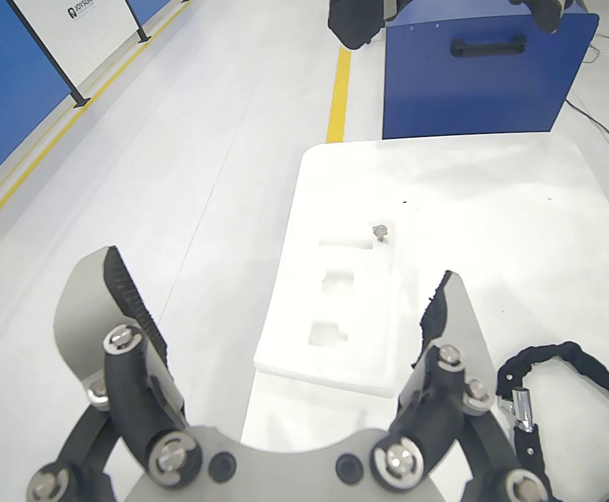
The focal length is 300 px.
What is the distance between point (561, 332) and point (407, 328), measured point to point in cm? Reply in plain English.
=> Around 21 cm.
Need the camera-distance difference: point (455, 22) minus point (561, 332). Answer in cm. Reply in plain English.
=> Point (455, 22) is farther by 17 cm.
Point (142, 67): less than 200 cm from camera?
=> No
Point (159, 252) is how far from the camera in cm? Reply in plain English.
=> Maybe 147 cm.
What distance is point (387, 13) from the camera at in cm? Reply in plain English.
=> I'd estimate 23 cm.
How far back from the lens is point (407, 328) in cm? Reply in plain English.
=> Point (407, 328) sits about 46 cm away.
